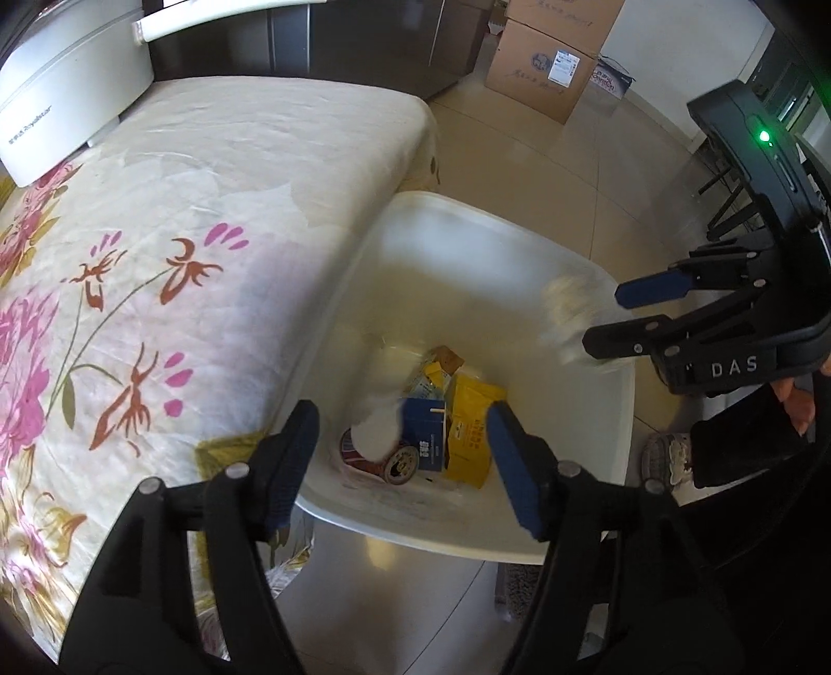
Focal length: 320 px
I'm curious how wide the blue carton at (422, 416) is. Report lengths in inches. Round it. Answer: I'd say 2 in.
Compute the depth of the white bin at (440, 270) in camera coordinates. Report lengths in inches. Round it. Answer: I'd estimate 11 in.
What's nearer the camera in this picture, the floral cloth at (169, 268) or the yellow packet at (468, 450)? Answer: The floral cloth, I think.
